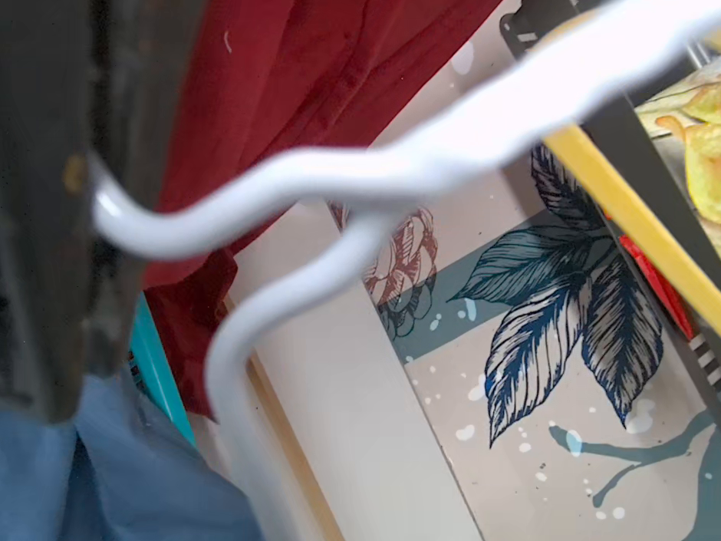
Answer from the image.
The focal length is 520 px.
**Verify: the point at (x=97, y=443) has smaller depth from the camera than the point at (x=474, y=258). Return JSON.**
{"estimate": true}

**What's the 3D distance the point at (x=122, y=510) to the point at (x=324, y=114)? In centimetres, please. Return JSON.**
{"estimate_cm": 23.2}

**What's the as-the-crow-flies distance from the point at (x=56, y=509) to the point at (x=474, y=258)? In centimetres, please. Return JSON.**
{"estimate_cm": 56.0}

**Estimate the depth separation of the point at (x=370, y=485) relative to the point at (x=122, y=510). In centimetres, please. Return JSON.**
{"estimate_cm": 29.6}

